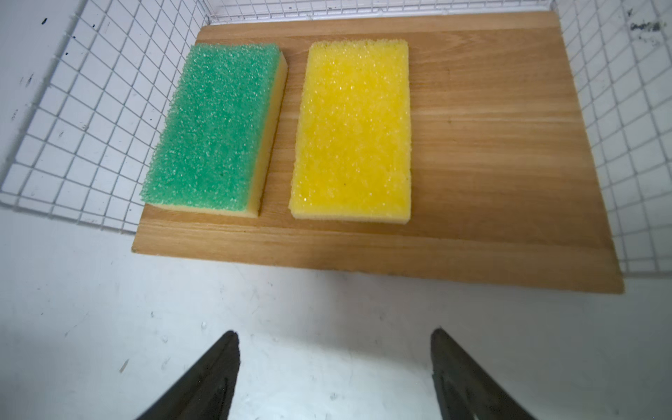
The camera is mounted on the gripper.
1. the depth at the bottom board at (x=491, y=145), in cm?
About 15.2 centimeters
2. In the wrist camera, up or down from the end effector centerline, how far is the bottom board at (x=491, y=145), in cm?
5.2 centimeters up
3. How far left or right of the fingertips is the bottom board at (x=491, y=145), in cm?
10.2 centimeters to the right
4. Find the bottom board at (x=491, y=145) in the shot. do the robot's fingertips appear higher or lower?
Lower
